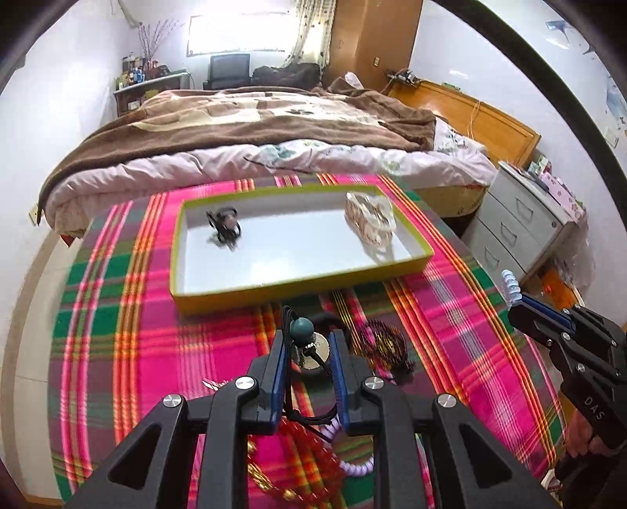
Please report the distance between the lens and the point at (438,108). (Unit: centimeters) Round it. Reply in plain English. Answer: From the viewpoint of this photo, the point at (438,108) is 129 cm away.
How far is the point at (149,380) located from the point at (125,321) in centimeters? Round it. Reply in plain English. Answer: The distance separating the point at (149,380) and the point at (125,321) is roughly 7 cm.
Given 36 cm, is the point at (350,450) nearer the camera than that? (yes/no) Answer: Yes
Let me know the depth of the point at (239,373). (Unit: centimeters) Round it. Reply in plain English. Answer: The point at (239,373) is at a depth of 18 cm.
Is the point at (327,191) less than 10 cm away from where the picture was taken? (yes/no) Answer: No
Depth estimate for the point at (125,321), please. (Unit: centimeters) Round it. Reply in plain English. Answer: The camera sees the point at (125,321) at a depth of 18 cm.
